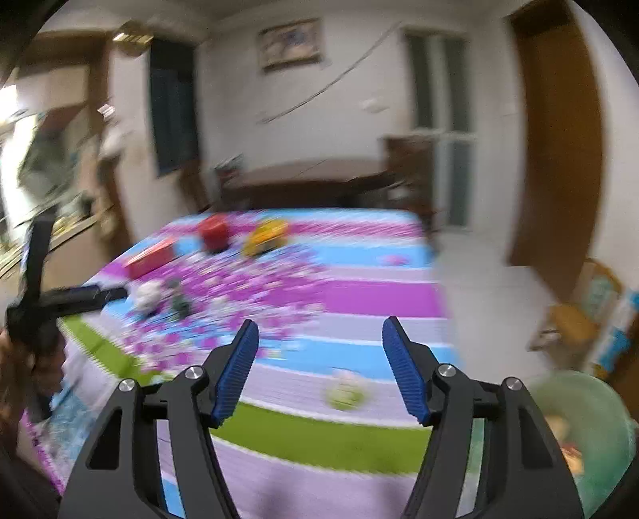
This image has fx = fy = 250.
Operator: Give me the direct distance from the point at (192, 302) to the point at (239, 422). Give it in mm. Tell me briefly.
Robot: ~211mm
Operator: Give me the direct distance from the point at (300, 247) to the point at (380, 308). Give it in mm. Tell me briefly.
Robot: ~216mm
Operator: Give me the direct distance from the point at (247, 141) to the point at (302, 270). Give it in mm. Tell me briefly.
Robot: ~2232mm
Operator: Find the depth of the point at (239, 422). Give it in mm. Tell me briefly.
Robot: That's 164mm.
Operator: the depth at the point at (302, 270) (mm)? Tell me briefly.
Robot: The point at (302, 270) sits about 378mm away.
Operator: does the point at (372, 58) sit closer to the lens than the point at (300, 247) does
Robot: No.
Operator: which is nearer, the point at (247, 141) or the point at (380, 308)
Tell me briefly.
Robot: The nearer one is the point at (380, 308).
